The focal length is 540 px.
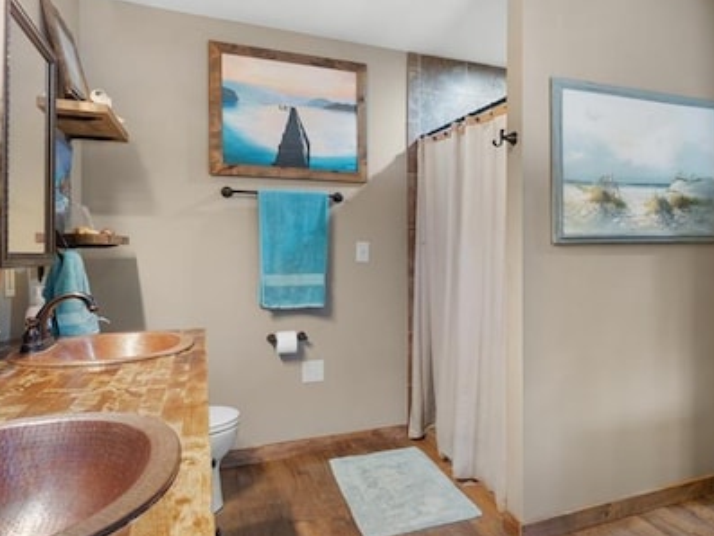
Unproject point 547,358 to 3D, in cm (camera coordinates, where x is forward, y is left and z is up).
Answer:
(201, -75, -35)

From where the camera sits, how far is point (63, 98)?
6.74ft

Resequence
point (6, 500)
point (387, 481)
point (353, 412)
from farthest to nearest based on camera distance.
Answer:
point (353, 412), point (387, 481), point (6, 500)

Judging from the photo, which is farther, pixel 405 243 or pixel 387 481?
pixel 405 243

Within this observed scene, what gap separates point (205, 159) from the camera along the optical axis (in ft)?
9.05

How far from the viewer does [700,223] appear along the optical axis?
7.11 ft

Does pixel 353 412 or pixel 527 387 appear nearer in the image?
pixel 527 387

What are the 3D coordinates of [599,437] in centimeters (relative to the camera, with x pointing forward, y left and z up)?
(209, -99, -70)

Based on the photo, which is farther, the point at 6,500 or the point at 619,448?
the point at 619,448

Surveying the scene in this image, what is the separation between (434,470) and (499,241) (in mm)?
1174

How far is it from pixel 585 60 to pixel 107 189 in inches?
85.5

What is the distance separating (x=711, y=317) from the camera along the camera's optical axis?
2.24 metres

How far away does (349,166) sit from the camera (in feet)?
9.59

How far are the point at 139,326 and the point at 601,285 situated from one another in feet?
6.81

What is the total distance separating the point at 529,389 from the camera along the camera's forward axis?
200 cm

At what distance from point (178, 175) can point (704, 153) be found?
243 centimetres

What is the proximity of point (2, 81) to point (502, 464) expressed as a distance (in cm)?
207

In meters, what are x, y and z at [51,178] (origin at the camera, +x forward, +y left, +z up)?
(1.85, 0.94, 0.28)

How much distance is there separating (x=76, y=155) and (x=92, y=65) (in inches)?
16.8

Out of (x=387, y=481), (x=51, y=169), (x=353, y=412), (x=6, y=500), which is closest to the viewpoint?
(x=6, y=500)

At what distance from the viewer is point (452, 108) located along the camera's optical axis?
3.13 m

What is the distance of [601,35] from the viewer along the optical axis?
6.67 feet

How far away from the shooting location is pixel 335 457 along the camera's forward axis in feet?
9.28
